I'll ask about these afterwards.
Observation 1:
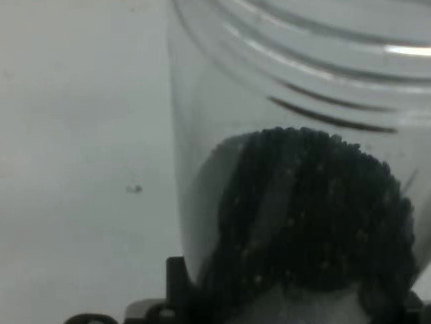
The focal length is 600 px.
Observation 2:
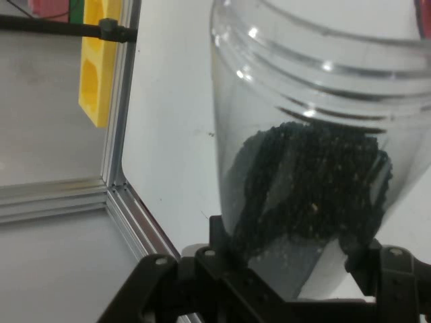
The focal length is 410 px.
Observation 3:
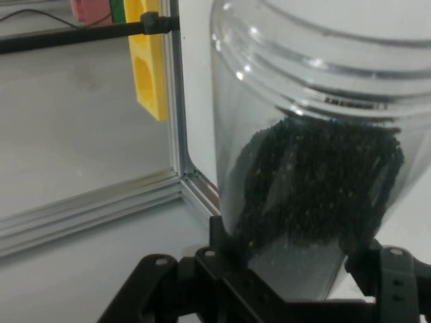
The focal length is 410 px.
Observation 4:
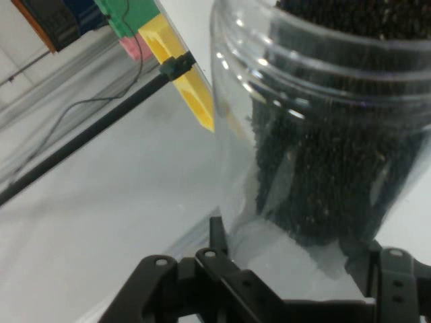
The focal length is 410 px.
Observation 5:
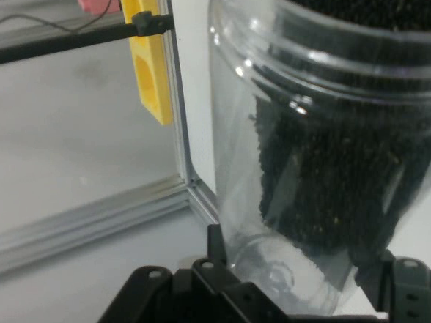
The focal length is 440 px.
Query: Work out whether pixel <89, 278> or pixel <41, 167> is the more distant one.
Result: pixel <41, 167>
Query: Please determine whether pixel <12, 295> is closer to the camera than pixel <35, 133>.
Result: Yes
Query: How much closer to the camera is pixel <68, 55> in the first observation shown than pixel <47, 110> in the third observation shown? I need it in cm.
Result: 95.4
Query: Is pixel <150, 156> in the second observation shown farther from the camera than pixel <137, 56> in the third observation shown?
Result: No
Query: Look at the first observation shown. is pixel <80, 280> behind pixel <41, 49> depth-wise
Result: No
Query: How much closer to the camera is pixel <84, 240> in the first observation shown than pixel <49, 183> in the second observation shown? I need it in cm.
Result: 61.5
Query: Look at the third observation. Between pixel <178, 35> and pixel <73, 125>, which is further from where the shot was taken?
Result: pixel <73, 125>
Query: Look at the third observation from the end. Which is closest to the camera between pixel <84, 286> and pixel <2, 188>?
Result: pixel <84, 286>
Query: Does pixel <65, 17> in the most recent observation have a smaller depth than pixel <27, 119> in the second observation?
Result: No
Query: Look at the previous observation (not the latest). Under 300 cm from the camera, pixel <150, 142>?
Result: Yes
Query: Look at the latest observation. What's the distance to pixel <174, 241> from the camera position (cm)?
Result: 88.2
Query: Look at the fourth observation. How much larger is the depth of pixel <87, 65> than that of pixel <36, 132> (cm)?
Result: 38.4
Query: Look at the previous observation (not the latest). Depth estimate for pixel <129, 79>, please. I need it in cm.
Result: 203.8
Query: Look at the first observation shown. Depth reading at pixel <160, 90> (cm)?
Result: 32.8
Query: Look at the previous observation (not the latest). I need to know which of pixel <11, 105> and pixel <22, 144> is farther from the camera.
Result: pixel <11, 105>
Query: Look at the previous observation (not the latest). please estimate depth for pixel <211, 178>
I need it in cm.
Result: 115.6
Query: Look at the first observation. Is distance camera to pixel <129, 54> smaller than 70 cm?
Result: Yes
